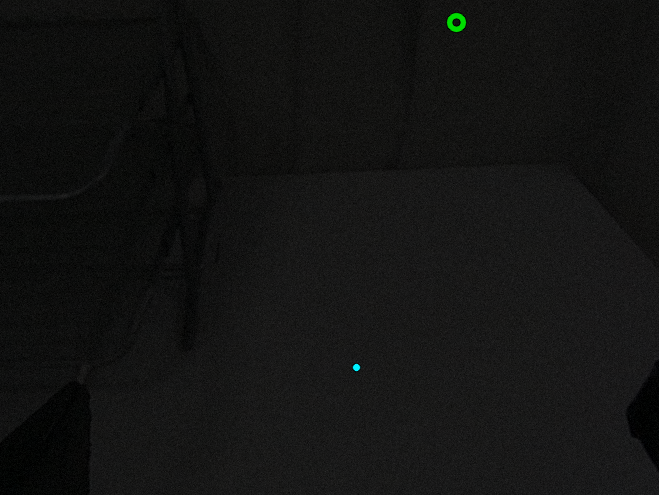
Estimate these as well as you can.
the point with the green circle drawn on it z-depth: 648mm.
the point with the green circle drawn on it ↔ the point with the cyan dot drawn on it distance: 357mm.
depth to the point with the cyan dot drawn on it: 482mm.
